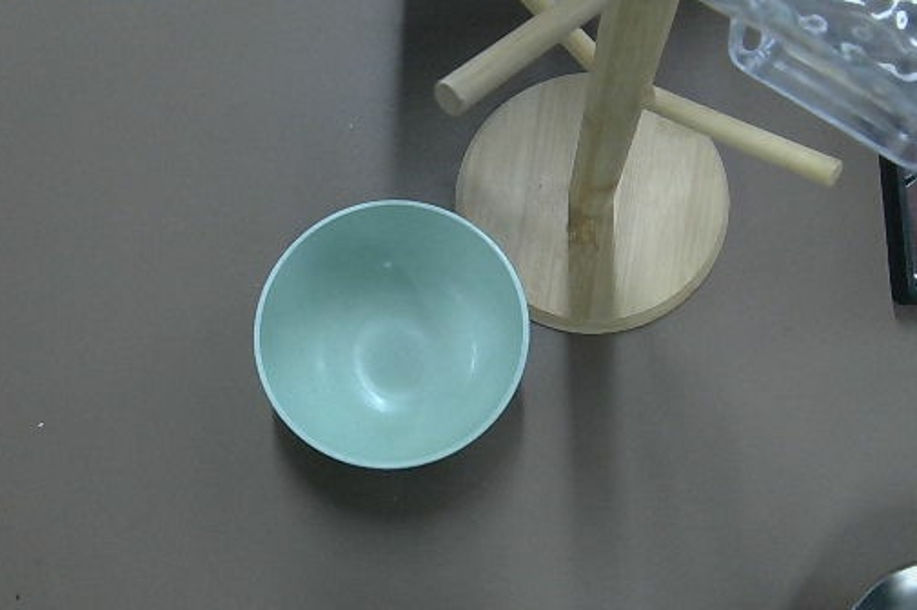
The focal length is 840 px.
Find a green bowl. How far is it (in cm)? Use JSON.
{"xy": [393, 316], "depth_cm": 46.4}
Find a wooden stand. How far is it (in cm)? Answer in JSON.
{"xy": [600, 195], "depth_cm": 43.4}
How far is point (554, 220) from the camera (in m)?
0.470
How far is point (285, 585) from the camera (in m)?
0.447
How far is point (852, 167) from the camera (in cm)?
47.8
